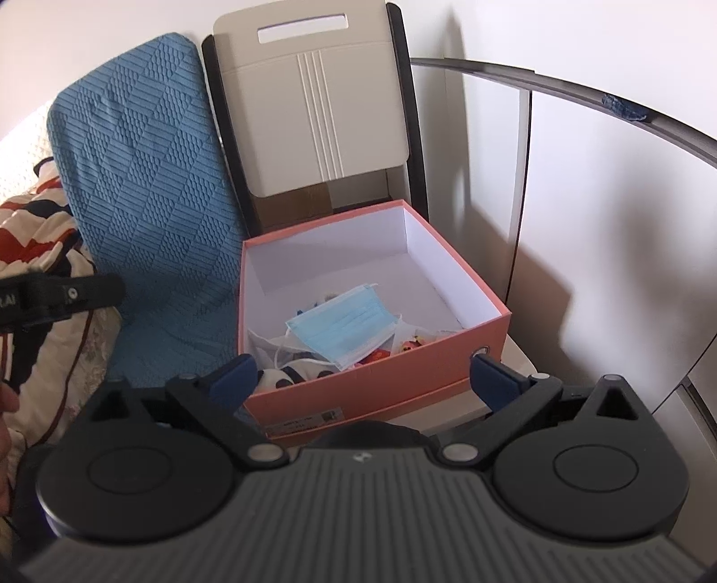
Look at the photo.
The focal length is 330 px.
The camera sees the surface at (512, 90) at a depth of 0.386m.
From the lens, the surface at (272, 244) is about 0.564m away.
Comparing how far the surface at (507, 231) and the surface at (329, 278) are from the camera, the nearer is the surface at (507, 231).
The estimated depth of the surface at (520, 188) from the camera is 0.456m.
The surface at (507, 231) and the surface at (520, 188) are 0.095m apart.
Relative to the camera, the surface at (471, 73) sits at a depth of 0.508m.
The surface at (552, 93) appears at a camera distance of 0.322m.
